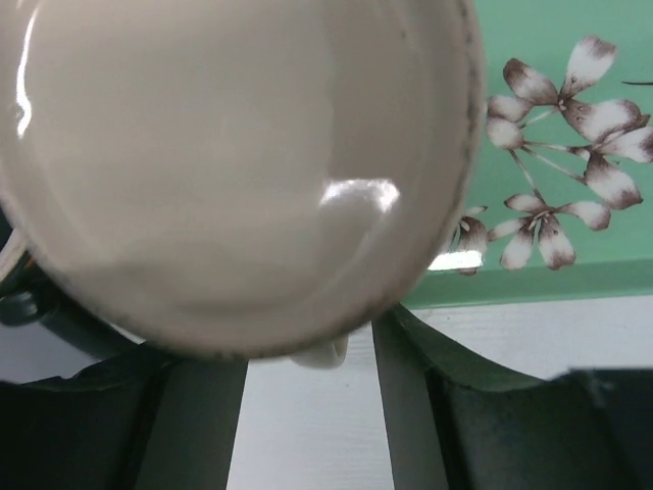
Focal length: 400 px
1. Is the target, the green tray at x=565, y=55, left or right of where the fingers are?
right
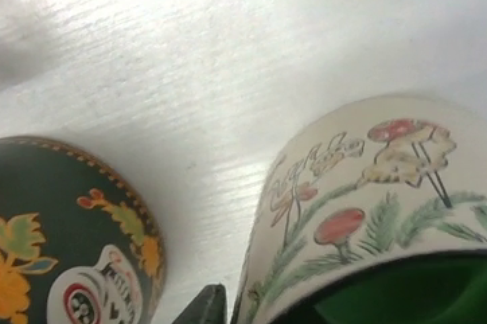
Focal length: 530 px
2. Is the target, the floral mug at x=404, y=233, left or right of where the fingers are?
right
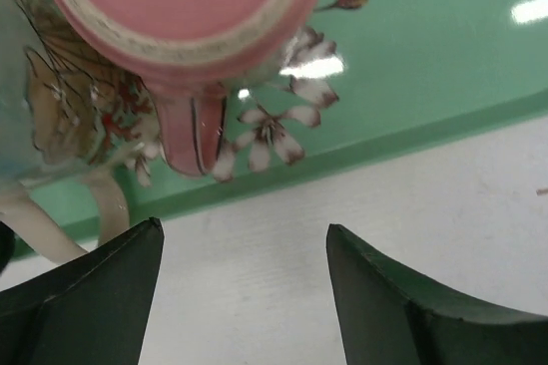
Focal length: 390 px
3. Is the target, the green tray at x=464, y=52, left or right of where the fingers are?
right
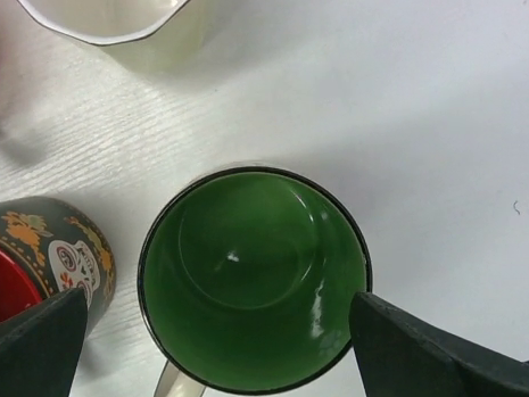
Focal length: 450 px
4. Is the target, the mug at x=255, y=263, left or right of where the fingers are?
right
